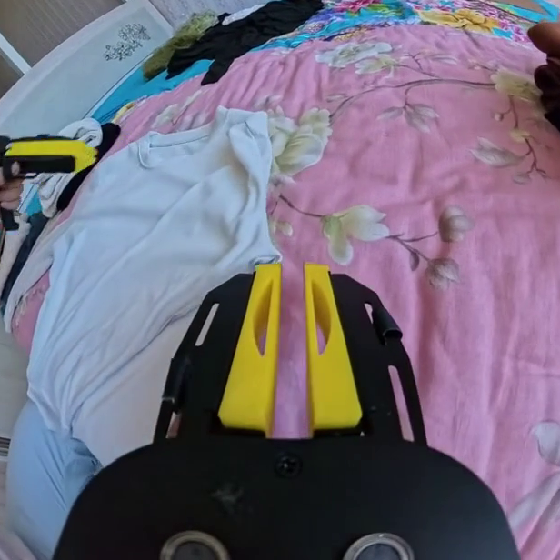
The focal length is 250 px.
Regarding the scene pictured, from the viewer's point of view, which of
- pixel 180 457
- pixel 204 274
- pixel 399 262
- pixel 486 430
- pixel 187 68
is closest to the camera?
pixel 180 457

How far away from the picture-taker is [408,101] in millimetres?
239

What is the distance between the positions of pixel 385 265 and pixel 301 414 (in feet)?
0.409

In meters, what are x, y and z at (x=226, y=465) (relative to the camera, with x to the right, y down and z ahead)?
(-0.012, 0.040, 0.046)

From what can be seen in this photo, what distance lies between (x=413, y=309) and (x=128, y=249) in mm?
348

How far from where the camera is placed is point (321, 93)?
306 mm

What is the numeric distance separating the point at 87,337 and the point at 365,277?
34.5 cm

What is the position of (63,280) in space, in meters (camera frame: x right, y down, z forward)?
(-0.392, 0.006, 0.364)

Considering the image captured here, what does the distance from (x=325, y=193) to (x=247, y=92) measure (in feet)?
1.016

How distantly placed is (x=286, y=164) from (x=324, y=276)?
0.698ft

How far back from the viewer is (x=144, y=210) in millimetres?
345

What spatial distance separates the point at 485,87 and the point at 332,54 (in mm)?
271

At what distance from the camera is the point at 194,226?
0.916 ft

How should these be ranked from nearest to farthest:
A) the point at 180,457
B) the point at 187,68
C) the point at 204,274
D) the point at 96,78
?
the point at 180,457, the point at 204,274, the point at 187,68, the point at 96,78

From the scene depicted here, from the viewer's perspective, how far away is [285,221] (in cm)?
23.7

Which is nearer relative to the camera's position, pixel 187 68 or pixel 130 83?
pixel 187 68

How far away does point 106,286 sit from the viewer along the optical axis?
0.302 meters

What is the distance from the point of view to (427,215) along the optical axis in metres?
0.187

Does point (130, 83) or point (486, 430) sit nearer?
point (486, 430)

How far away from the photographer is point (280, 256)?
216mm

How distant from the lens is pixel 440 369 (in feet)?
0.463

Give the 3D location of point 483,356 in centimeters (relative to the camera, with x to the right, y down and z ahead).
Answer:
(13.3, 5.3, 13.2)

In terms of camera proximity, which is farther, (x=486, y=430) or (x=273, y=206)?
(x=273, y=206)
